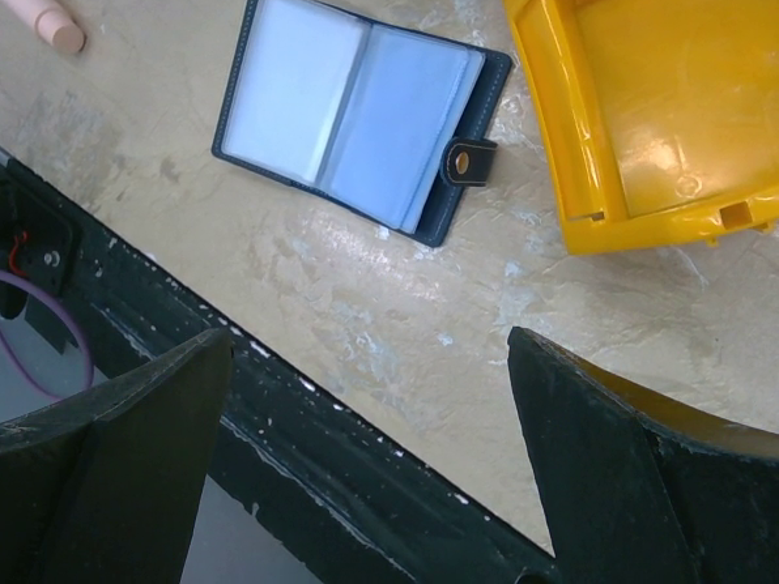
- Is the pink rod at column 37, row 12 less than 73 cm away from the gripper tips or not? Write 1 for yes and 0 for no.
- 1
